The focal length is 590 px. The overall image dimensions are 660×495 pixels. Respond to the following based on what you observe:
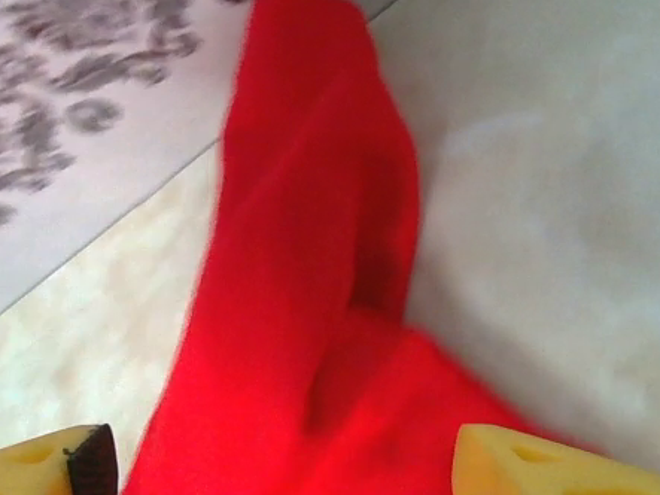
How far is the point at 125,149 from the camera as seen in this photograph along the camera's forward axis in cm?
18.4

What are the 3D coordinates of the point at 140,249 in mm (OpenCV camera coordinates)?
(-68, 1, 207)

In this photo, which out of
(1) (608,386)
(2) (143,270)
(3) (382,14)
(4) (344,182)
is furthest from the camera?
(2) (143,270)

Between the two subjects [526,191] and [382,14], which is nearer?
[526,191]

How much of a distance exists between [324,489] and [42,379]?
0.142m

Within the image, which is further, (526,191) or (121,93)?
(121,93)

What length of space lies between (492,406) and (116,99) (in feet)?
0.420

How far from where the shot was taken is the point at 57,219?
20.4cm

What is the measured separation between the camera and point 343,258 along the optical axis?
141 mm

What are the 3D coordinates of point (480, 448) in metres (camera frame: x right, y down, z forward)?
(0.021, 0.028, 0.085)

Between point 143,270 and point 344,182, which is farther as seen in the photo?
point 143,270

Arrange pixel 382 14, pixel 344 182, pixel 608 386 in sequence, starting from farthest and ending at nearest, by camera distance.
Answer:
1. pixel 382 14
2. pixel 344 182
3. pixel 608 386

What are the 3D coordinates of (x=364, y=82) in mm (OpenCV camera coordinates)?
(8, -42, 148)

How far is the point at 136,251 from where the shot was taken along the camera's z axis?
0.208 meters

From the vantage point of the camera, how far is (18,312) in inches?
9.53

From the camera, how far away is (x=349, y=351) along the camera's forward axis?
0.142 metres

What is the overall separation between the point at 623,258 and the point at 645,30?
5.0cm

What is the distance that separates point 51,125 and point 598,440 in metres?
0.160

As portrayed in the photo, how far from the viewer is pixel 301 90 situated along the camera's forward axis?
14.6 cm

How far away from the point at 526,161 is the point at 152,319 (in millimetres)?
129

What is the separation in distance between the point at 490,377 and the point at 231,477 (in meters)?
0.066

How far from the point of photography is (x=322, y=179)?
0.142m

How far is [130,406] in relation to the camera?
0.196 m
